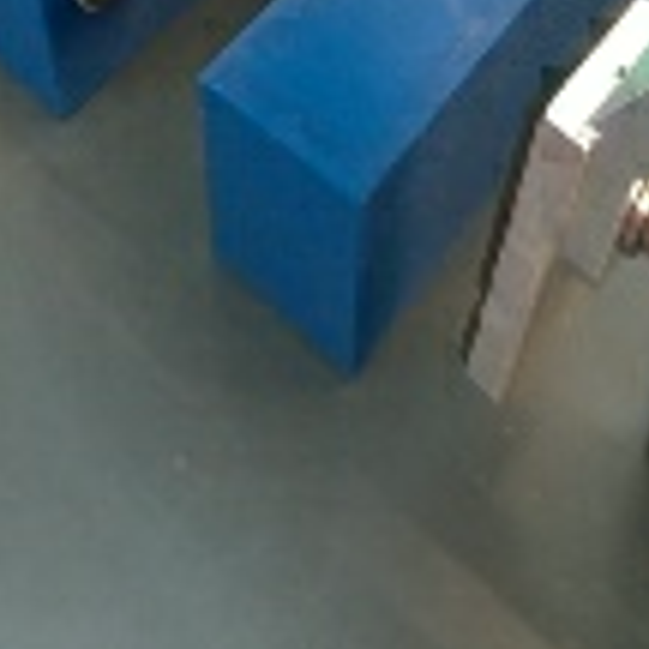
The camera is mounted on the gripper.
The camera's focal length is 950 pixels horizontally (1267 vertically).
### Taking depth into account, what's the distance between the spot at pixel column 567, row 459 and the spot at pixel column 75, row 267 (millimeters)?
A straight line from the spot at pixel column 567, row 459 to the spot at pixel column 75, row 267 would be 83 mm long.

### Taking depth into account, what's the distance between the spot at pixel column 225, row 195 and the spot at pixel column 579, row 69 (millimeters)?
A straight line from the spot at pixel column 225, row 195 to the spot at pixel column 579, row 69 would be 57 mm long.

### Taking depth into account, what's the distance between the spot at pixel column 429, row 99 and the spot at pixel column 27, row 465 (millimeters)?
A straight line from the spot at pixel column 429, row 99 to the spot at pixel column 27, row 465 would be 72 mm long.

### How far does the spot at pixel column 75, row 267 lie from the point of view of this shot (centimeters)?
The camera is separated from the spot at pixel column 75, row 267 by 15.8 cm.

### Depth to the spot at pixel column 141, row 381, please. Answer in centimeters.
Along the camera's viewing axis, the spot at pixel column 141, row 381 is 14.7 cm out.

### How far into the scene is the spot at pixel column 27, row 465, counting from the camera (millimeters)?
The camera is separated from the spot at pixel column 27, row 465 by 140 mm.

